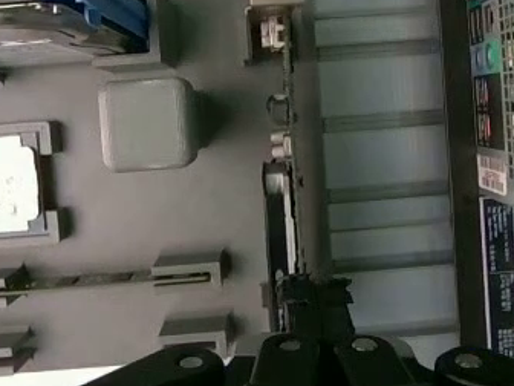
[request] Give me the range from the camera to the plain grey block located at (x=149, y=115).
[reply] It's 18.9 cm away.
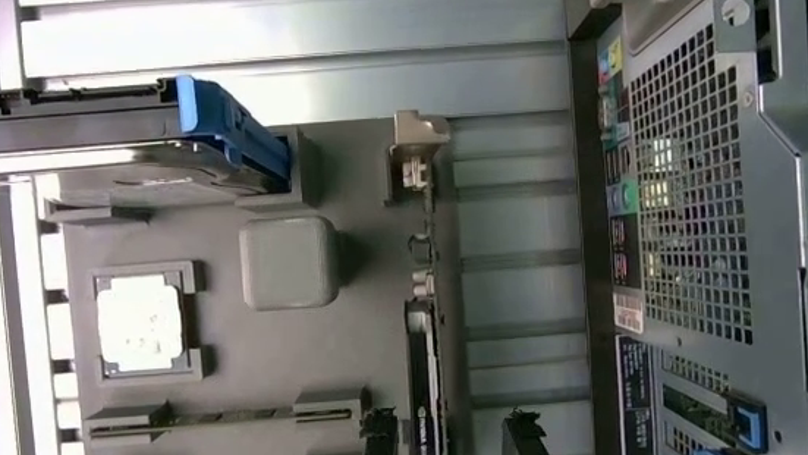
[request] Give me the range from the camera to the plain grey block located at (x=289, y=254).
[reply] It's 18.1 cm away.
